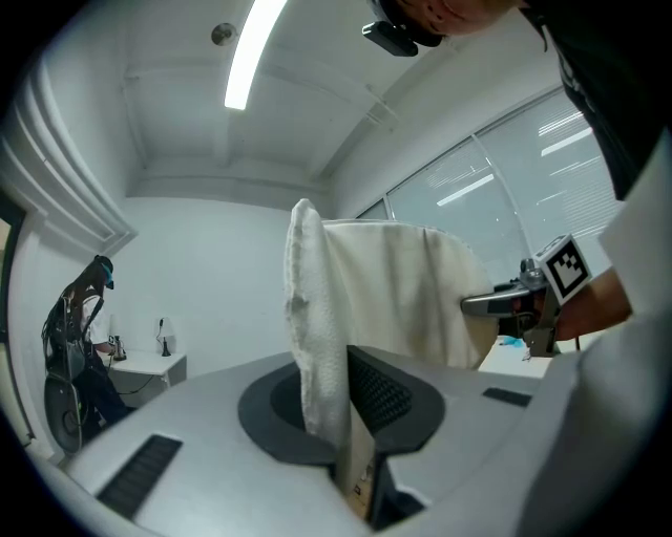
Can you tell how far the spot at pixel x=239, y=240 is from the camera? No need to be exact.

Approx. 1.81 m.

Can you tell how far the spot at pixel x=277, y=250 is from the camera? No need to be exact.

Approx. 2.04 m.

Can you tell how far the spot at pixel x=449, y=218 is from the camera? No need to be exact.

Approx. 1.27 m.

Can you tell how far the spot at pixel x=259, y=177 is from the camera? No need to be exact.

Approx. 2.26 m.

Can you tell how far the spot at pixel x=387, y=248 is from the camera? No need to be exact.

Approx. 0.18 m.

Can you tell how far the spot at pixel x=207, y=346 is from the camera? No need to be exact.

Approx. 1.34 m.

